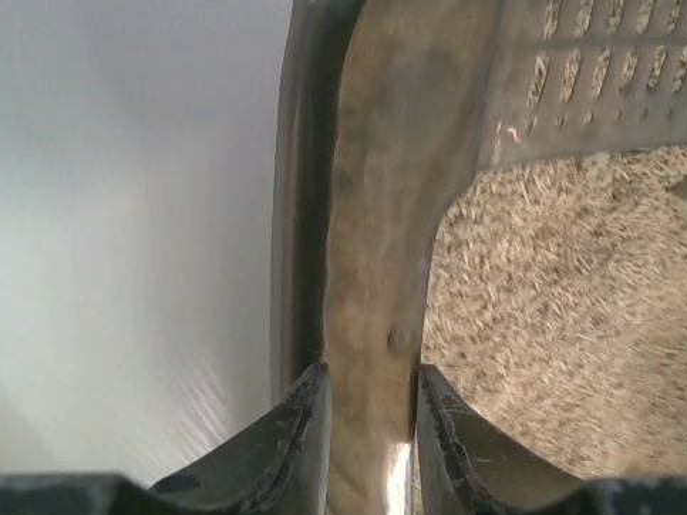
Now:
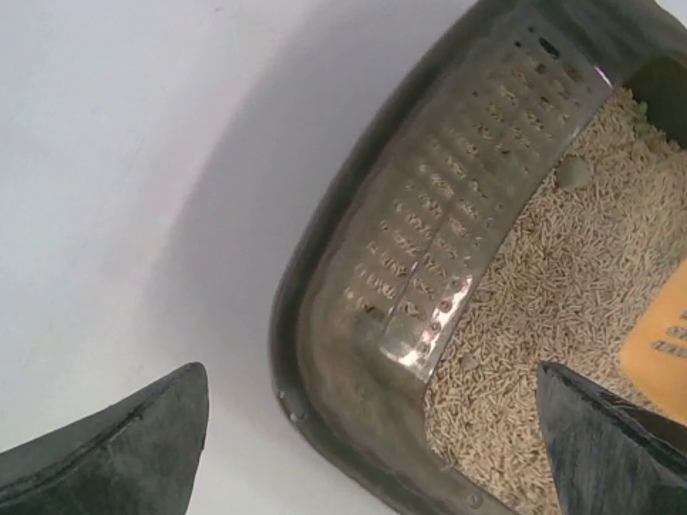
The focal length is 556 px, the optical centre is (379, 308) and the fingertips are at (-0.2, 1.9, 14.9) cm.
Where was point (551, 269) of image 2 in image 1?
[585, 247]
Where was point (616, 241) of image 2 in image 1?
[646, 288]
